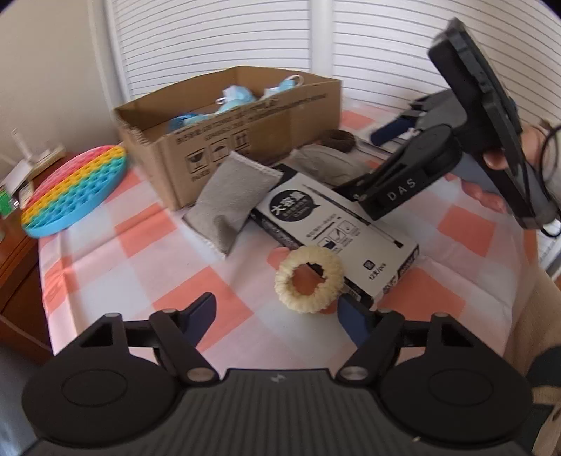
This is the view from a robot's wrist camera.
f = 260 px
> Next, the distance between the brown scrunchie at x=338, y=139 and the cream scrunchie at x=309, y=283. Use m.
~0.228 m.
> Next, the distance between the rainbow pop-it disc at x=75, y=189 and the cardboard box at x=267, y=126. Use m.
~0.269 m.
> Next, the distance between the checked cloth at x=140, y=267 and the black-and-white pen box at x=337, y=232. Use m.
~0.163 m.
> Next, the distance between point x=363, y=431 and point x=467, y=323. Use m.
~0.162 m.
